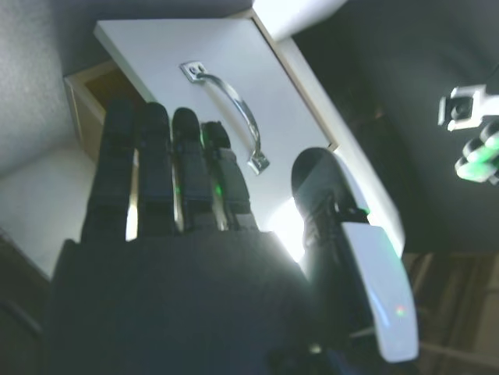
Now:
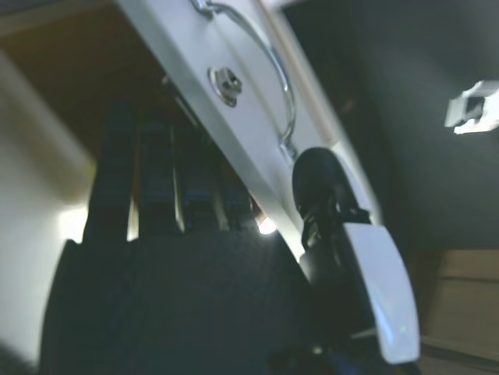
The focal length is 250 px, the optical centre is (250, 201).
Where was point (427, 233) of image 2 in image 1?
[457, 237]
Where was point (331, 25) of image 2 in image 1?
[346, 42]
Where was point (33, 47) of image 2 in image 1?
[108, 83]
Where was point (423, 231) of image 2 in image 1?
[453, 236]
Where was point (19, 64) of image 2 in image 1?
[100, 94]
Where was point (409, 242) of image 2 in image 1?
[439, 248]
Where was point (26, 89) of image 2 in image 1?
[104, 111]
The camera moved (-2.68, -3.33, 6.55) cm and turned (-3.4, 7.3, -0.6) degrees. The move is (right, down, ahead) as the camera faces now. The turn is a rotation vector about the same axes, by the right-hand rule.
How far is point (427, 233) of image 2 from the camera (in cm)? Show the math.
In image 1: (457, 237)
Lens distortion: too large to triangulate
Estimated depth ~ 94.3 cm
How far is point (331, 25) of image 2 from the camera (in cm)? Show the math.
In image 1: (346, 42)
Lens distortion: too large to triangulate
Estimated depth ~ 72.8 cm
